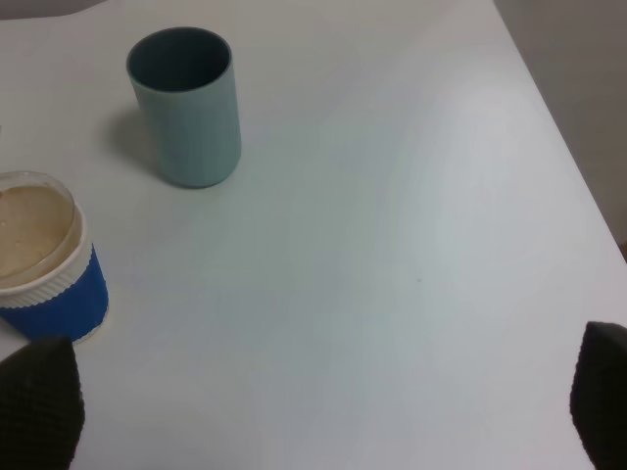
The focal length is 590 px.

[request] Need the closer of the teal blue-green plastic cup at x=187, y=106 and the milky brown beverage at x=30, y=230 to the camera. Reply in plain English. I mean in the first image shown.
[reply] The milky brown beverage is closer.
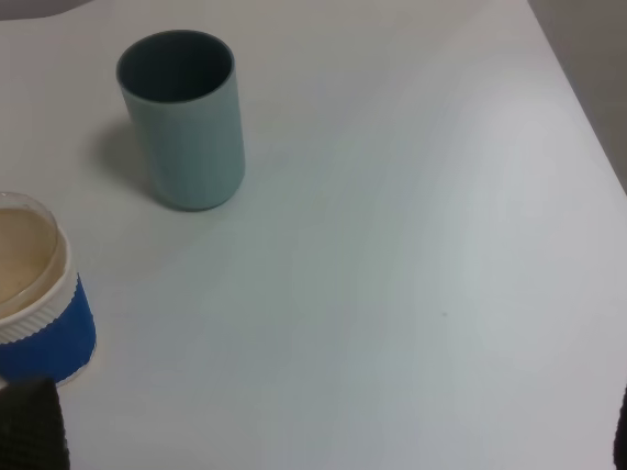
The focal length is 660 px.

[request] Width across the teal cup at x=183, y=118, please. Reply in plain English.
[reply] Roughly 2.5 in.
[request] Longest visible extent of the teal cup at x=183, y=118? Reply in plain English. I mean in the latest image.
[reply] I make the teal cup at x=183, y=118 about 4.4 in.
